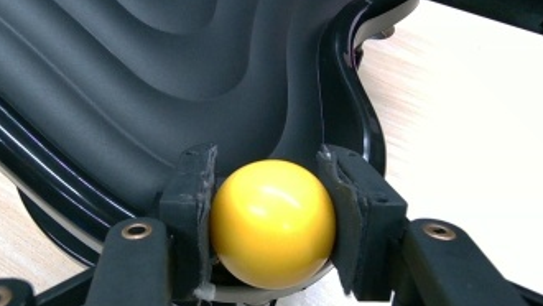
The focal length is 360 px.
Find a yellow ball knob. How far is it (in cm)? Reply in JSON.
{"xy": [272, 222], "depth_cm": 8.2}
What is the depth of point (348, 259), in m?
0.082
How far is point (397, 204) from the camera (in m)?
0.073
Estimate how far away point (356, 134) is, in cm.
12.5
